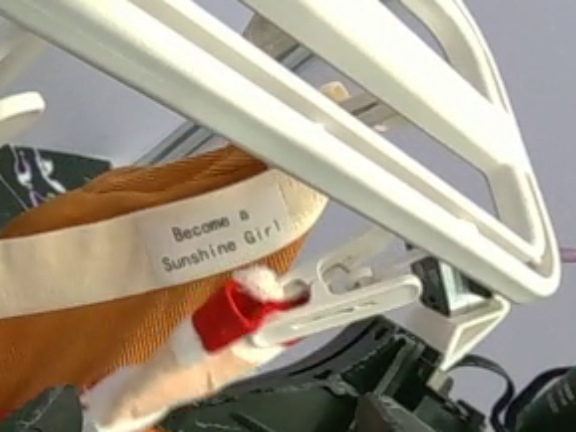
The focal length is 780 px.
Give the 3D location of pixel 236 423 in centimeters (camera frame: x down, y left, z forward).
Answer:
(9.3, 2.3, 34.3)

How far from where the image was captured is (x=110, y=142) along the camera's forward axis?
36.98 inches

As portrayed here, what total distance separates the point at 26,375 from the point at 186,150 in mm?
724

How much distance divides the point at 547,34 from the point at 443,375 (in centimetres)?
55.6

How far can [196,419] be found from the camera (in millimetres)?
338

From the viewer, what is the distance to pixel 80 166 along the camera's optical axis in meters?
0.92

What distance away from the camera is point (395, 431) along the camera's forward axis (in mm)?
119

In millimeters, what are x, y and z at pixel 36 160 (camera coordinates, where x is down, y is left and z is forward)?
(-62, 277, 852)

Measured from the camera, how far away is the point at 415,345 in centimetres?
34.5

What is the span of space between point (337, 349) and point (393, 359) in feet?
0.11

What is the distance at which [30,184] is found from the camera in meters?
0.82

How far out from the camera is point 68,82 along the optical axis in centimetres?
78.6

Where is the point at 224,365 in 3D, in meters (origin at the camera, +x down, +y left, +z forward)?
(0.054, 0.023, 0.278)

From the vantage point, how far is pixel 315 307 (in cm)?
27.7

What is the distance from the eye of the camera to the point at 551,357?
0.78 metres
